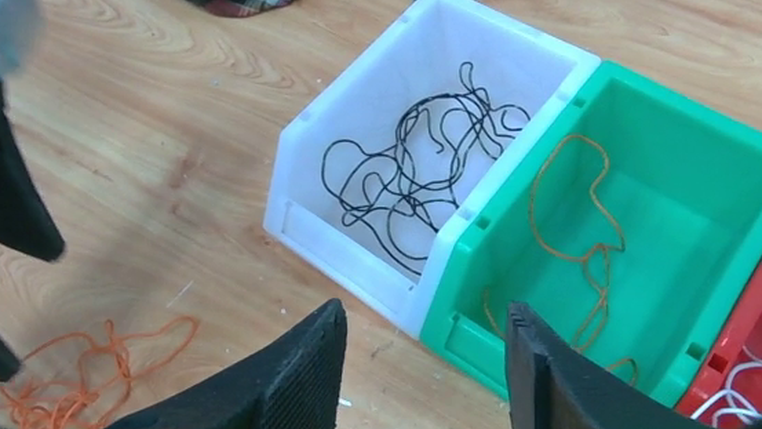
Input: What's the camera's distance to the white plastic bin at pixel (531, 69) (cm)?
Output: Approximately 35.7 cm.
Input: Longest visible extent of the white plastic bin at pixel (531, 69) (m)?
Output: 0.184 m, roughly.
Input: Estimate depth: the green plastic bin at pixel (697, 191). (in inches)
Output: Depth: 13.8 in.
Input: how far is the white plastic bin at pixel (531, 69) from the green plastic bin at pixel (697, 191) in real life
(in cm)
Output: I get 12.2 cm.
